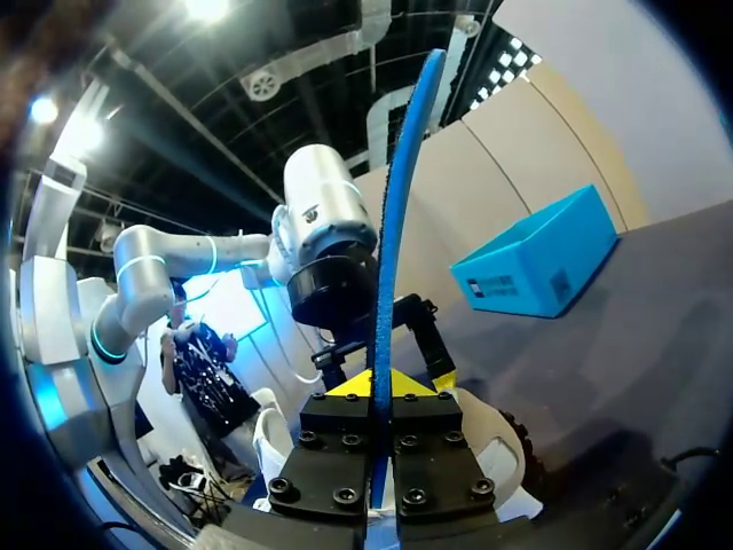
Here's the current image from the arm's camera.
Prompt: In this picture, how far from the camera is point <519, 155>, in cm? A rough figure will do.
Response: 161 centimetres

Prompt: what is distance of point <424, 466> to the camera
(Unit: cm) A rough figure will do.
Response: 5 centimetres

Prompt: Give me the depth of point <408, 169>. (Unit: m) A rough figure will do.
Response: 0.08 metres

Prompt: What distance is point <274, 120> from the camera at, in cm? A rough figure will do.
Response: 370 centimetres

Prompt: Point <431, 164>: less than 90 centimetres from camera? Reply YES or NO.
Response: NO

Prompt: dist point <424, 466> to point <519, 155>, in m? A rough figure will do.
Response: 2.25 metres

